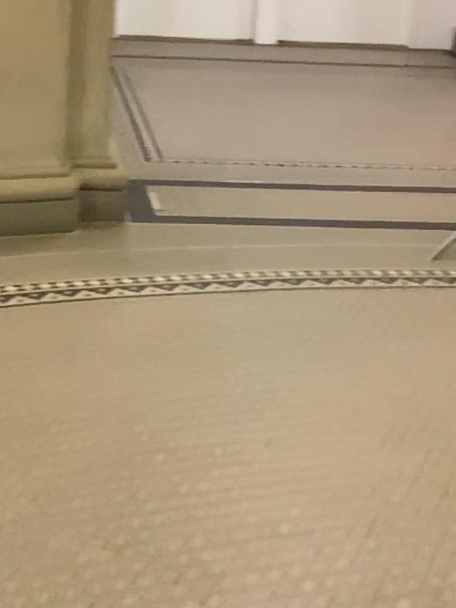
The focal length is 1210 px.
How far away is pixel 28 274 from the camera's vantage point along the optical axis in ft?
14.4

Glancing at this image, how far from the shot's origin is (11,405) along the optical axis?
3.41 metres

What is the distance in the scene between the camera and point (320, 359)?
3886 mm

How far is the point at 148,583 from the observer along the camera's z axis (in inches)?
105

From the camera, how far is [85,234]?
16.0 feet

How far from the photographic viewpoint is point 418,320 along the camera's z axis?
14.1 ft

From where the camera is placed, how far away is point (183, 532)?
9.42ft

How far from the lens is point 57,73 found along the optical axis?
15.8ft

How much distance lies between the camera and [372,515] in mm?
3015
